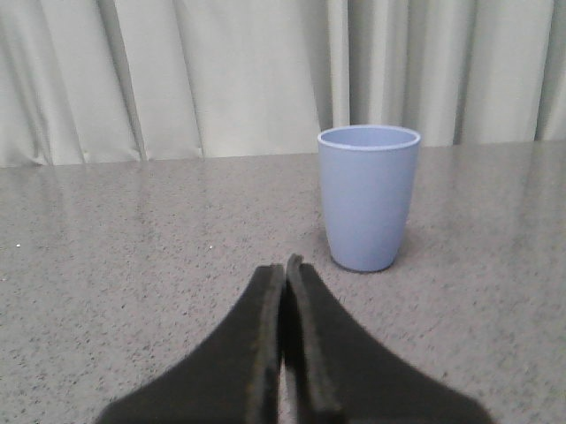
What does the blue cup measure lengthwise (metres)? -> 0.122
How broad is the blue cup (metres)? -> 0.067
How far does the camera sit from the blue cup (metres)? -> 0.303
